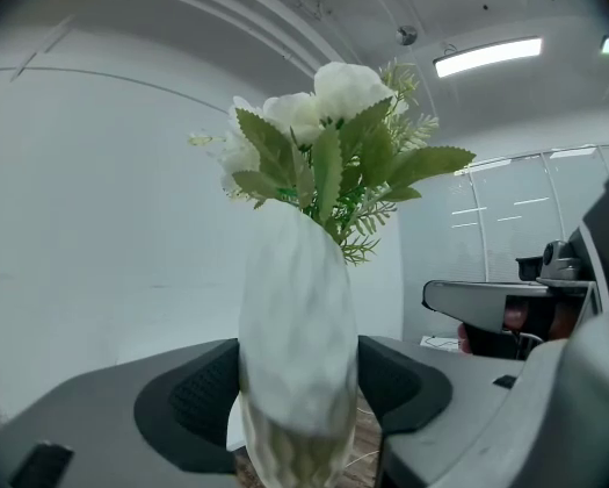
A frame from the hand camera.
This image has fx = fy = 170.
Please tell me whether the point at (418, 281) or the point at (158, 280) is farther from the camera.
The more distant is the point at (418, 281).
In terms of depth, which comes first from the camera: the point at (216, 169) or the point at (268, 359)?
It looks like the point at (268, 359) is nearer.
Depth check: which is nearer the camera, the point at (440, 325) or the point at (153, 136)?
The point at (153, 136) is closer.
